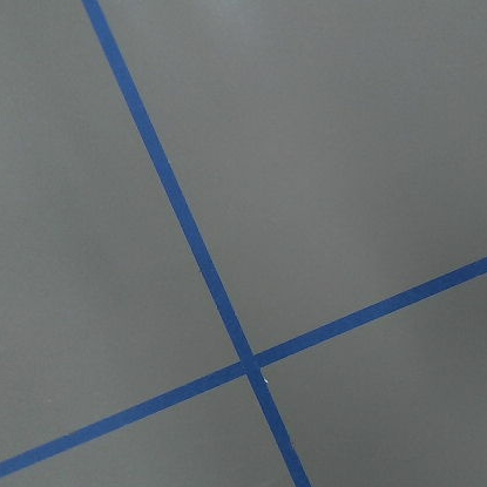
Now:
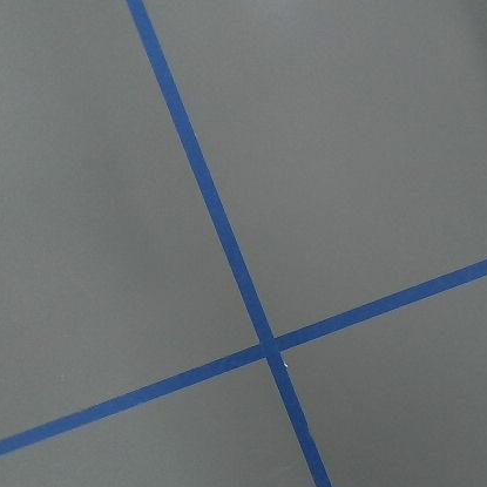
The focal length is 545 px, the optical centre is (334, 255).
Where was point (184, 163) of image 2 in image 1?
[159, 189]
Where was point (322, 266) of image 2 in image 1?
[297, 283]
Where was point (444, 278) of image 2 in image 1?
[416, 290]
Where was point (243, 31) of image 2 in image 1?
[210, 59]
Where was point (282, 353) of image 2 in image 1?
[262, 369]
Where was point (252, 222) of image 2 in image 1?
[228, 243]
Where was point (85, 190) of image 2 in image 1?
[64, 219]
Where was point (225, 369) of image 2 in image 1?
[208, 387]
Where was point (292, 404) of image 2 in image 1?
[274, 418]
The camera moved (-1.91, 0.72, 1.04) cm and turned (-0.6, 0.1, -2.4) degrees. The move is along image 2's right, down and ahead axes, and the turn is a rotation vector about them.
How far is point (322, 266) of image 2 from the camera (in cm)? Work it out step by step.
Same point in image 1: (297, 283)
Lens distortion: small
Corrected for the turn = (297, 283) rotated by (0.6, -0.1, 2.4) degrees = (295, 276)
Parallax in x = 295 - 322 = -27 px
Pixels from centre = 295 - 334 = -39 px
Depth = (focal length × move right - pixels from centre × move ahead) / parallax = (545 × (-1.91) - (-39) × 1.04) / (-27) = (-1040.95 - (-40.56)) / (-27) = -1000.39 / (-27) = 37.1 cm
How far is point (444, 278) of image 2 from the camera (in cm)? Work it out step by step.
Same point in image 1: (416, 290)
Lens distortion: small
Corrected for the turn = (416, 290) rotated by (0.6, -0.1, 2.4) degrees = (414, 288)
Parallax in x = 414 - 444 = -30 px
Pixels from centre = 414 - 334 = 80 px
Depth = (focal length × move right - pixels from centre × move ahead) / parallax = (545 × (-1.91) - 80 × 1.04) / (-30) = (-1040.95 - 83.2) / (-30) = -1124.15 / (-30) = 37.5 cm
